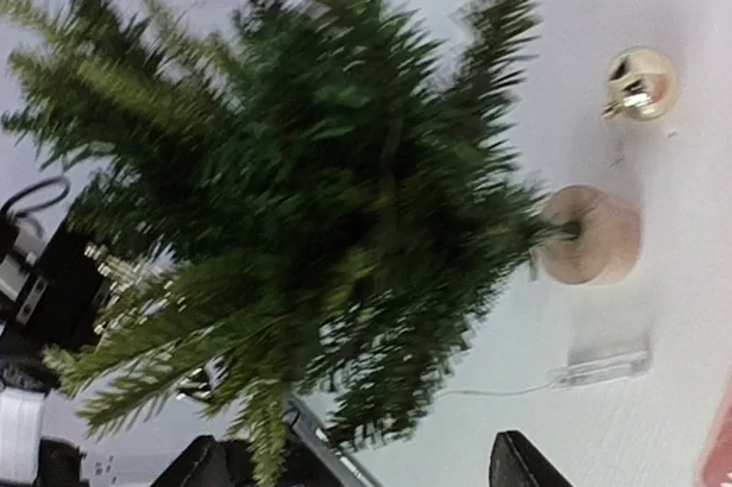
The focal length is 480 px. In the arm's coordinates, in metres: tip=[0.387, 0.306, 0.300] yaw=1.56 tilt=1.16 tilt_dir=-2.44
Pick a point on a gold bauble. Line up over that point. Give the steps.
Gold bauble: pixel (640, 83)
Spot straight below the gripper: (724, 360)
Gap right in the picture ≈ -0.009 m
Gap up in the picture ≈ 0.199 m
Picture right, in the arm's axes = (cos(yaw), sin(yaw)) = (cos(1.56), sin(1.56)) = (0.011, 1.000)
Picture up, in the arm's axes = (-sin(yaw), cos(yaw)) = (-1.000, 0.011)
Move = gap right · picture right + gap up · picture up = -0.009 · (0.011, 1.000) + 0.199 · (-1.000, 0.011) = (-0.199, -0.007) m
New position = tip + move = (0.387, 0.306) + (-0.199, -0.007) = (0.188, 0.299) m
Length of the move = √((-0.199)² + (-0.007)²) = 0.199 m
Already lined up (within 0.02 m)? 0.199 ≥ 0.02, so no
